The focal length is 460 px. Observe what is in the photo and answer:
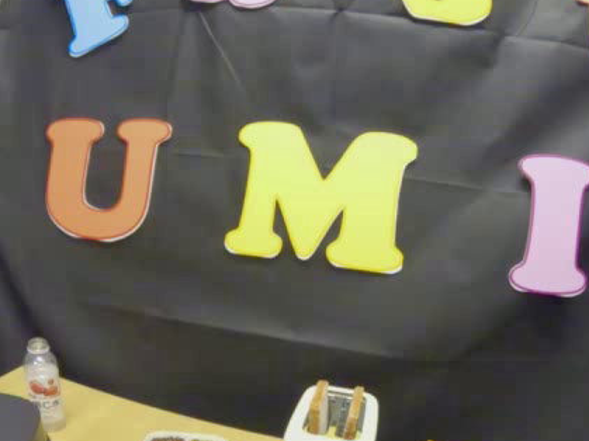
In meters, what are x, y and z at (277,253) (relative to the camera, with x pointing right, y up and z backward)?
(-0.034, -0.075, -0.900)

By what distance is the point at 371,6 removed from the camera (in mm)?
872

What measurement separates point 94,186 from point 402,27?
2.529 feet

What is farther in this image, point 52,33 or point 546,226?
point 52,33

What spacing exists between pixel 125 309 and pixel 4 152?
531 mm

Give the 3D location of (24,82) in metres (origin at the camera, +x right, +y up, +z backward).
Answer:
(-0.667, 0.420, -0.940)

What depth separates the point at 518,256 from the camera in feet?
2.629

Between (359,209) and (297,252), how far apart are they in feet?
0.509

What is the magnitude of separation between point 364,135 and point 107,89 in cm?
59.1

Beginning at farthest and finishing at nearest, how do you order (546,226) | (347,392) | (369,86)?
(369,86)
(546,226)
(347,392)

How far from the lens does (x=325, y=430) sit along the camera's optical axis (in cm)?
57.8

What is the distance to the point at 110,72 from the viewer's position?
94.2cm

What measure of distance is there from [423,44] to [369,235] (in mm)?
474

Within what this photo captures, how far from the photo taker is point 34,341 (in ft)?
2.246

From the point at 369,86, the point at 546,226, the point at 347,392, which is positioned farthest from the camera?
the point at 369,86

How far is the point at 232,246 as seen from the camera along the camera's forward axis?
35.99 inches

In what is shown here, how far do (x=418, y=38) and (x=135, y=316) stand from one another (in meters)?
0.911

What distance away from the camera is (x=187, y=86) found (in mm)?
922

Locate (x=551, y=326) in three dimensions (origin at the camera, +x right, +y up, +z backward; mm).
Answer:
(520, -225, -778)

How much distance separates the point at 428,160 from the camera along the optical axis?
86.2 centimetres

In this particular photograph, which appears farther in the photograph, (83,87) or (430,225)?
(83,87)

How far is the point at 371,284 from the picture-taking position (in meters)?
0.861

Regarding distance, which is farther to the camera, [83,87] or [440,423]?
[83,87]
